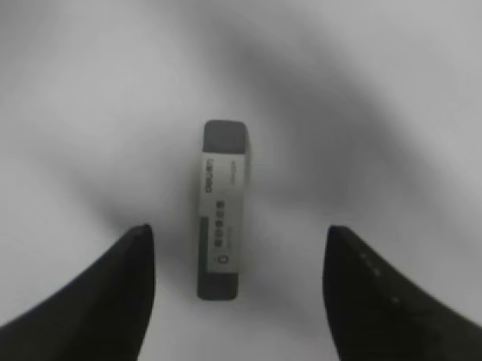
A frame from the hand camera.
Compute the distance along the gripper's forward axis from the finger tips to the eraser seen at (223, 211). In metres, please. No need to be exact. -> 0.04 metres.
